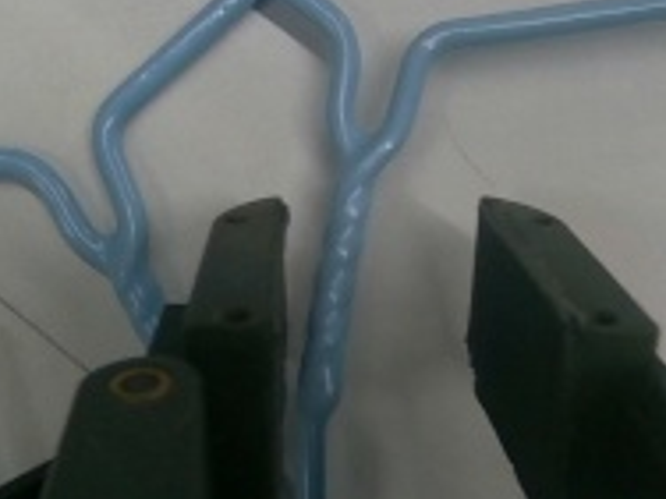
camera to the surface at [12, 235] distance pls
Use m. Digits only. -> 0.11
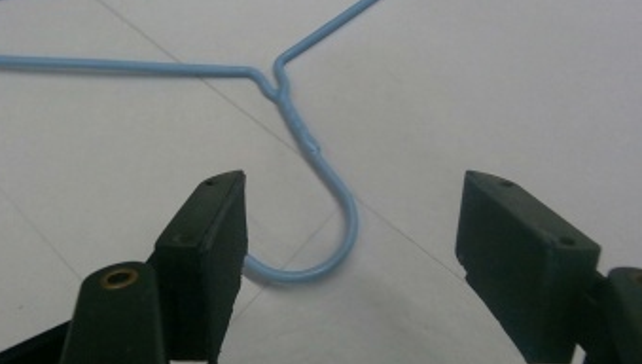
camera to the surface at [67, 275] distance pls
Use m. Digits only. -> 0.15
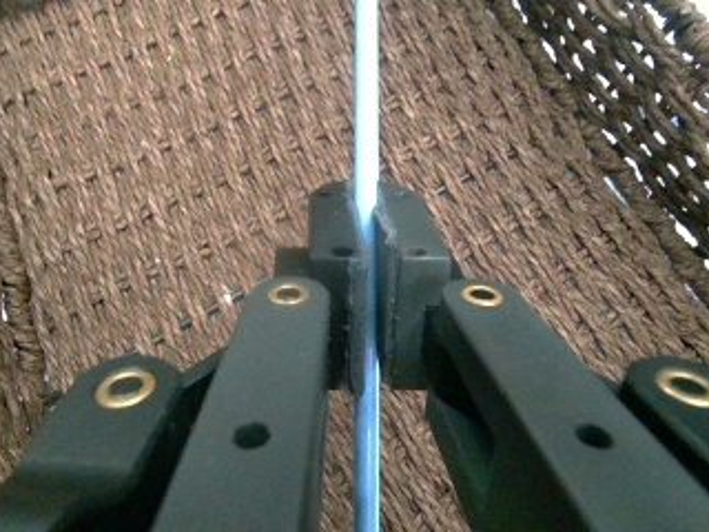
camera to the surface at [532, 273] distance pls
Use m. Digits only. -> 0.20
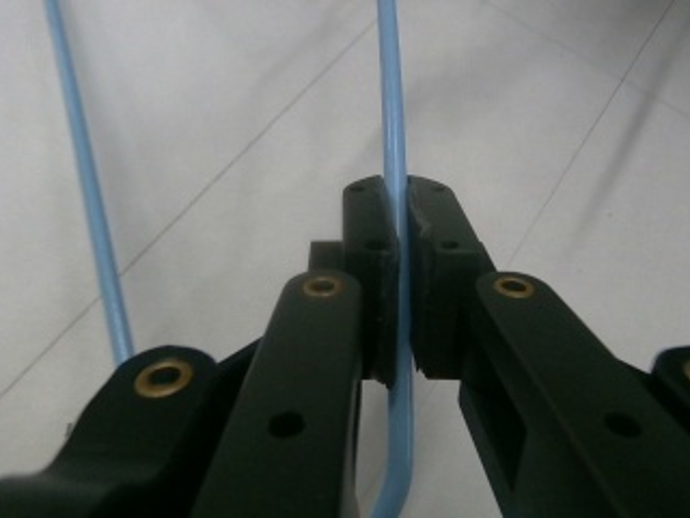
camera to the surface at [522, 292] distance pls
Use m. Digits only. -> 0.08
